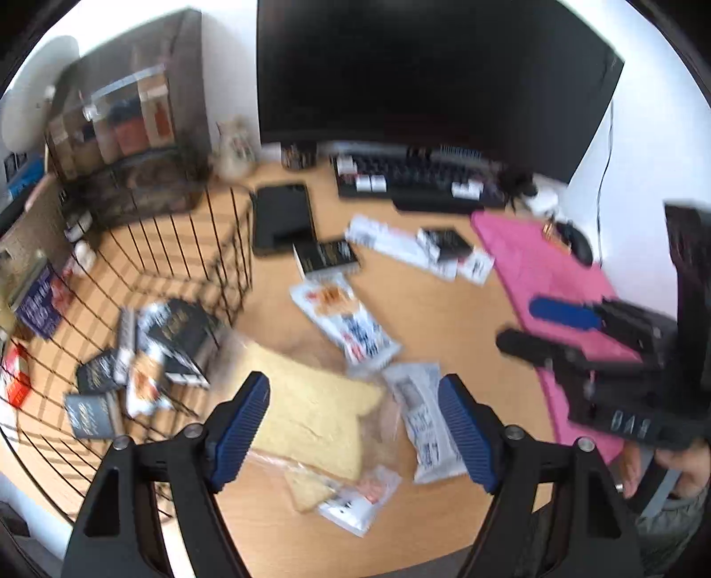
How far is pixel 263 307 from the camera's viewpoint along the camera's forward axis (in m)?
0.272

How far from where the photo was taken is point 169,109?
21.4cm

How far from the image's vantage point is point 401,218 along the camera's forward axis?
0.379 meters

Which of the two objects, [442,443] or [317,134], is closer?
[442,443]

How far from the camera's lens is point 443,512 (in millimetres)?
174

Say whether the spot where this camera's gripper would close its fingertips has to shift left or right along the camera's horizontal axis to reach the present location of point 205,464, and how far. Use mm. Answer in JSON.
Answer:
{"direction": "left", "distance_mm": 43}

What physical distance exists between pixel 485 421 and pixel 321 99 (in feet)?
1.088

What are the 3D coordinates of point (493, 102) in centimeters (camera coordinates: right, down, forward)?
(18.9, -26.7, 25.3)

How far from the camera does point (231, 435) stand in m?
0.074

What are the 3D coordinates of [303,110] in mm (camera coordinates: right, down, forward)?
(-56, -223, 257)

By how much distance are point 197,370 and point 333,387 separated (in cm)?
11.2

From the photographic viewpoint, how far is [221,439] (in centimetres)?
6.9

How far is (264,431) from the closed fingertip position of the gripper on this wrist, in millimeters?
93

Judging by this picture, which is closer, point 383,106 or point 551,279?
point 383,106

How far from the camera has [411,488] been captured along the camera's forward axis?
0.187 m

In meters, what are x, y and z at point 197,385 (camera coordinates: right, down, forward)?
(-0.142, 0.076, 0.214)

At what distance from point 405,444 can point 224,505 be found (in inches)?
6.48

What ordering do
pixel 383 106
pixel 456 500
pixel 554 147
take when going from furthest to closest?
1. pixel 554 147
2. pixel 383 106
3. pixel 456 500

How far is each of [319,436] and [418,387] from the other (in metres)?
0.094

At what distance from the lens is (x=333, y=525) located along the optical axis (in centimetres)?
16.4

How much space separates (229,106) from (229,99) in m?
0.014

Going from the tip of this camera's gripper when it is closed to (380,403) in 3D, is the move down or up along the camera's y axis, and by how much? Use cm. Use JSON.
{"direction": "down", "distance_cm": 4.1}

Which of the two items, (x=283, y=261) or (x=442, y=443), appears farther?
(x=283, y=261)

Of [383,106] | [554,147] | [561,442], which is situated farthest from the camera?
[554,147]

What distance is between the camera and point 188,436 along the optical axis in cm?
6.7

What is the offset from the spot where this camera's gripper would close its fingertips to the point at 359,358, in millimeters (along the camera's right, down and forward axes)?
(7, 12, 93)

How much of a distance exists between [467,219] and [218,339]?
15.48 inches
